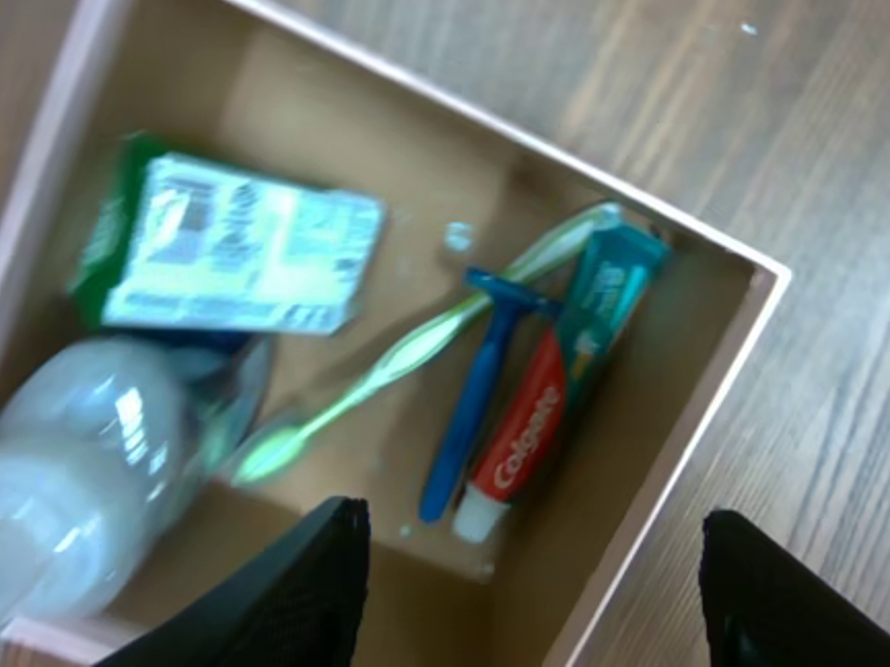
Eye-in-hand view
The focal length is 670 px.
In the real world, the longest dimension of the toothpaste tube at x=625, y=254 is about 149 mm.
Based on the photo, the length of the green-and-white Dettol soap packet is estimated at 86 mm.
In reality, the green-and-white Dettol soap packet is 51 mm wide.
When the green toothbrush and the green-and-white Dettol soap packet are compared by camera distance, the farther is the green toothbrush.
The estimated width of the toothpaste tube at x=625, y=254 is 25 mm.
The direct distance between the green toothbrush at x=268, y=451 and the toothpaste tube at x=625, y=254 works out to 162 mm.
